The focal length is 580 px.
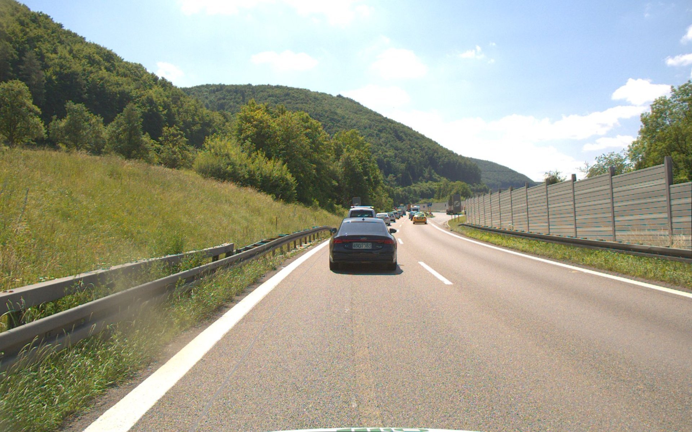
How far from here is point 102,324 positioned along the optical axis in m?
5.62

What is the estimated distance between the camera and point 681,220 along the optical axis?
1707cm

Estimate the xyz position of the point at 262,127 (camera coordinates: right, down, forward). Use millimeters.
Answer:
(-11747, -10585, 76441)

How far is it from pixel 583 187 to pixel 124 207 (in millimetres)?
18332

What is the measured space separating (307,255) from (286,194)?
46.1 m

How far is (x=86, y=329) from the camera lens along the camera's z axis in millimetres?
5144

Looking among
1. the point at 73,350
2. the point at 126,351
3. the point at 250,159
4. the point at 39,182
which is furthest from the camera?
the point at 250,159

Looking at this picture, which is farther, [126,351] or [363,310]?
[363,310]

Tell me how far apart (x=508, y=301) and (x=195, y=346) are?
19.5 feet

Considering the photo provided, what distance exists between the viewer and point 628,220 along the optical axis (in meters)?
20.4

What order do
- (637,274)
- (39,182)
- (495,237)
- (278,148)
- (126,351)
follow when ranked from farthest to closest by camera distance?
(278,148), (495,237), (39,182), (637,274), (126,351)

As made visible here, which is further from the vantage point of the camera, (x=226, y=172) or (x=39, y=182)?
(x=226, y=172)

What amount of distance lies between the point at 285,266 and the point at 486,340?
10.6 metres

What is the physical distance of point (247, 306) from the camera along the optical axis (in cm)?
967

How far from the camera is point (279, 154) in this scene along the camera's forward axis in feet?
253

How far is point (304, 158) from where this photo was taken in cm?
7678

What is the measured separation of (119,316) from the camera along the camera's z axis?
596 centimetres

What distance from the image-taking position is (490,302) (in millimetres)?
10407

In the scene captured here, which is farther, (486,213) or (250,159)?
(250,159)

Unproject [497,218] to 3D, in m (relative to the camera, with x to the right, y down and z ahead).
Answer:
(10.71, 0.44, 42.60)

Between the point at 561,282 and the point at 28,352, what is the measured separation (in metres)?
11.9

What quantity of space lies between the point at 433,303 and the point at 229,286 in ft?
11.6

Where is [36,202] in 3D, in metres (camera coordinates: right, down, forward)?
(-7.52, -0.23, 13.89)
